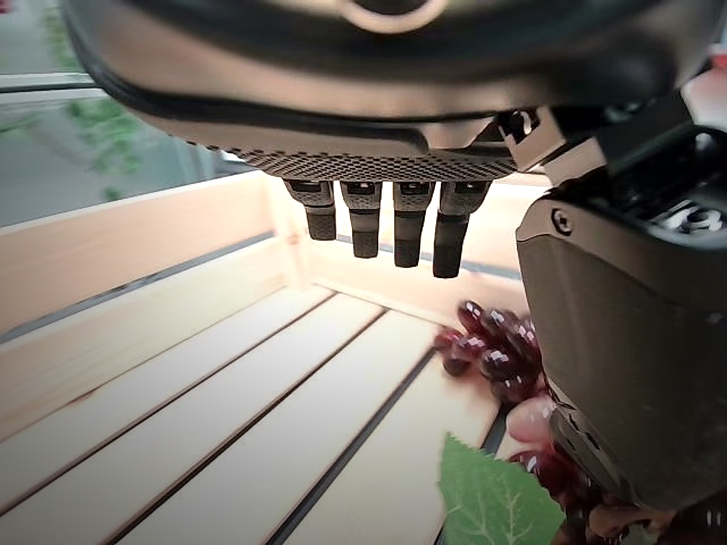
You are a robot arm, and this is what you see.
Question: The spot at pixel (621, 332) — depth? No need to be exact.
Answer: ~7 centimetres

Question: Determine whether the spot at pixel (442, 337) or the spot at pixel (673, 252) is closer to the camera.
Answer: The spot at pixel (673, 252)

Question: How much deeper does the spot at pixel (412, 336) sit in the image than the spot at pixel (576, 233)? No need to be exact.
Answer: ~26 centimetres

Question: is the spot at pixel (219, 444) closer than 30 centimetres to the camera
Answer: Yes

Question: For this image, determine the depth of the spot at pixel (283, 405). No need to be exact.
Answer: ~26 centimetres

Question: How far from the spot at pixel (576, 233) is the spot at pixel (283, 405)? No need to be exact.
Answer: ~24 centimetres

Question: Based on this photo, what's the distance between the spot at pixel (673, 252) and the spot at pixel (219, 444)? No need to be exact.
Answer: ~26 centimetres

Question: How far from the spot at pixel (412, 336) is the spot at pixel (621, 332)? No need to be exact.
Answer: ~26 centimetres

